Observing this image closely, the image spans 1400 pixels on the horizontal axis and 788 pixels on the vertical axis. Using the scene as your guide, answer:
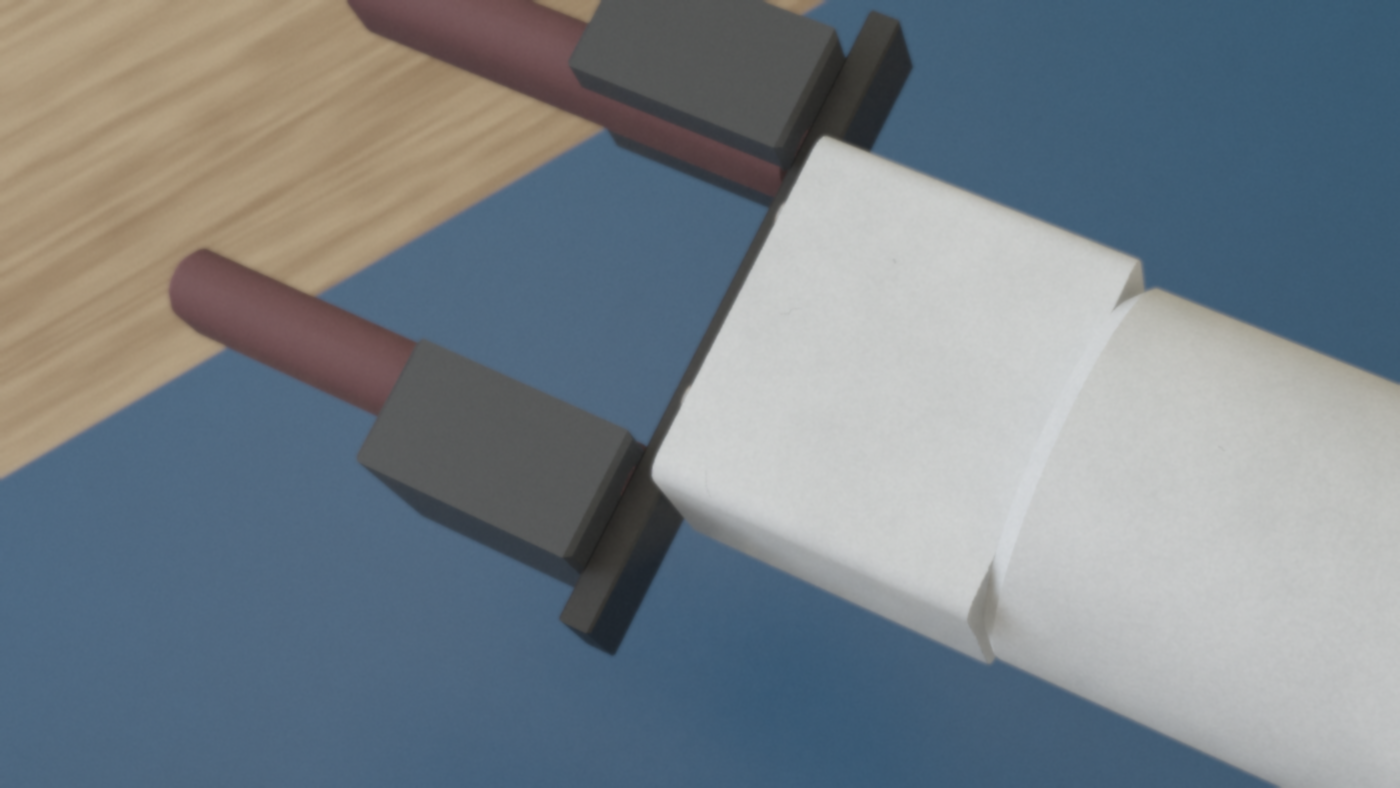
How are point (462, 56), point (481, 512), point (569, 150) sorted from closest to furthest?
point (481, 512)
point (462, 56)
point (569, 150)

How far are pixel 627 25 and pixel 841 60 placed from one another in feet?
0.119

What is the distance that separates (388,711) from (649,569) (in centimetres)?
15.8

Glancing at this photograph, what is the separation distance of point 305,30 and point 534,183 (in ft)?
3.577

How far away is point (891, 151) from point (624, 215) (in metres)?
0.066

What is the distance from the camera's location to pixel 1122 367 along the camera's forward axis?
0.390 metres

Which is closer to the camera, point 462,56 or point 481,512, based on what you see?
point 481,512

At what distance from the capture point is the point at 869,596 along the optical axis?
0.421 meters

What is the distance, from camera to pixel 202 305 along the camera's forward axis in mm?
446

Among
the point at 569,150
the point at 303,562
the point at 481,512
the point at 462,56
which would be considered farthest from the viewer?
the point at 569,150

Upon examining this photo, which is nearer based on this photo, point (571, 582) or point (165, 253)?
point (571, 582)

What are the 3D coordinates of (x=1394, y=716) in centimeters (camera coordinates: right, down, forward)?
(9.9, 4.6, 37.2)

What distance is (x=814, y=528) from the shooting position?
0.403 meters

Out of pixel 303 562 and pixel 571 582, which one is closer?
pixel 571 582

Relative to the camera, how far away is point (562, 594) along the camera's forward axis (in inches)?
22.90

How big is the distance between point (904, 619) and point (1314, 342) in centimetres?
21.0

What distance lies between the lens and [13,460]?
1560 millimetres

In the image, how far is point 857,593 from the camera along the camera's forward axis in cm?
42.4

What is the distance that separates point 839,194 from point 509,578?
19.2 centimetres

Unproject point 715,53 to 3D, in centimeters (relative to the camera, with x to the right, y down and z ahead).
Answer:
(0.3, -5.6, 43.3)

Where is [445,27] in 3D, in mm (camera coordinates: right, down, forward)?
(-44, -64, 454)

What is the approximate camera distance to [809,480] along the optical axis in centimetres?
40.6

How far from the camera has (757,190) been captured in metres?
0.451
